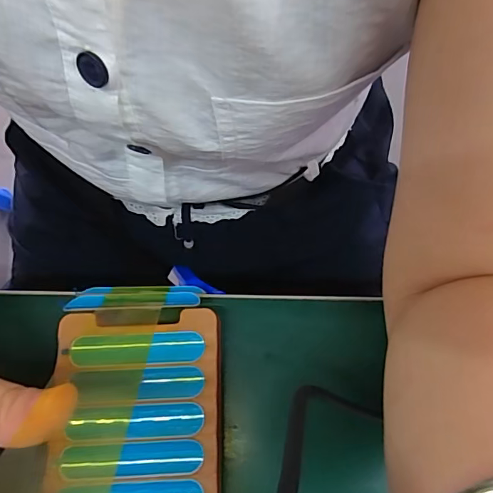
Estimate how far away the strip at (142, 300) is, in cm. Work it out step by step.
Edges: (68, 301), (201, 296)
Real size ≈ 6.5 cm
Size in pixels = √((201 − 68)² + (301 − 296)²) = 133 px
Focal length ≈ 430 px
Distance = focal length × real size ÷ size in pixels = 430 × 6.5 ÷ 133 = 21.0 cm
